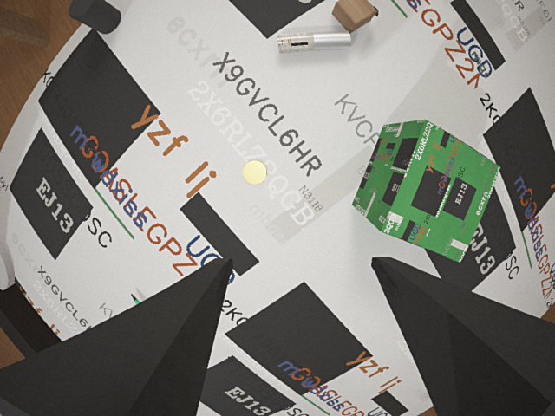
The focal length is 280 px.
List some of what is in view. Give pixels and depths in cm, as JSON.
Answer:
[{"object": "coin", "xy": [254, 172], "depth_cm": 25.7}, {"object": "cube", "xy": [353, 13], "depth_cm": 19.7}, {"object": "box", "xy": [426, 187], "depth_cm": 17.3}, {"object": "cylinder", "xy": [95, 15], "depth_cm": 18.2}, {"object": "battery", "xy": [314, 41], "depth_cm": 21.3}]

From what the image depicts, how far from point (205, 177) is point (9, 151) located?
308 mm

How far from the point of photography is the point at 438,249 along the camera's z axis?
0.183 meters

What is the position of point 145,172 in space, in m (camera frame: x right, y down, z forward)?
(-0.134, -0.036, 0.261)

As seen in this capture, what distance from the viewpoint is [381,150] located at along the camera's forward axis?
0.759ft

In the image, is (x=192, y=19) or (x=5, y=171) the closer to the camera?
(x=192, y=19)

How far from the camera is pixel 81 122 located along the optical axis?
9.76 inches

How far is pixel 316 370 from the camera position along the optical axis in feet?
1.035

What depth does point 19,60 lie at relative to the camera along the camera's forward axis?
2.831ft

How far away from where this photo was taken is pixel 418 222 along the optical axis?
179 millimetres

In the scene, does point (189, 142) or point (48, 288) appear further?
point (48, 288)

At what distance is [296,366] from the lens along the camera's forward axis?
0.314 m

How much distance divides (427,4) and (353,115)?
16.2 cm

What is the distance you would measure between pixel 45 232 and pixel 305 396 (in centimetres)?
42.0

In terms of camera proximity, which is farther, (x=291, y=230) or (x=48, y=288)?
(x=48, y=288)

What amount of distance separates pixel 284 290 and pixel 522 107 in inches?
14.39

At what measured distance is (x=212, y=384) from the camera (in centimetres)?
32.6

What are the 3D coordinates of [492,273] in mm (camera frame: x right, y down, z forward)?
(282, 86, 282)
